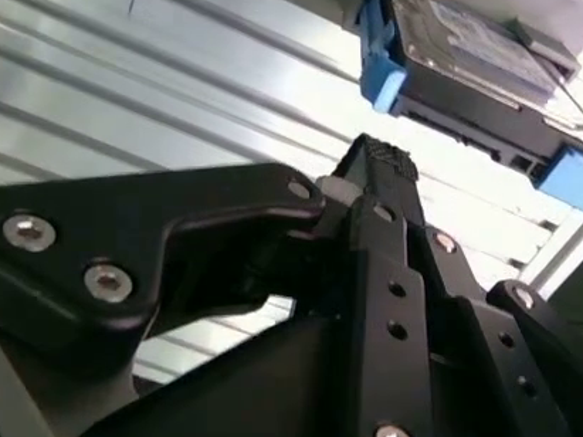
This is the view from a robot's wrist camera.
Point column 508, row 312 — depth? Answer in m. It's 0.109 metres away.
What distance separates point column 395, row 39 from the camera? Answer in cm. About 19.9 centimetres.
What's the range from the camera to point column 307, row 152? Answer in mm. About 383 millimetres from the camera.
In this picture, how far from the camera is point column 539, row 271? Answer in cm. Roughly 42.0 centimetres.
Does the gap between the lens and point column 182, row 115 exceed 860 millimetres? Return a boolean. False
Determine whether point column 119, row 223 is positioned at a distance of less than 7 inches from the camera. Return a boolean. True
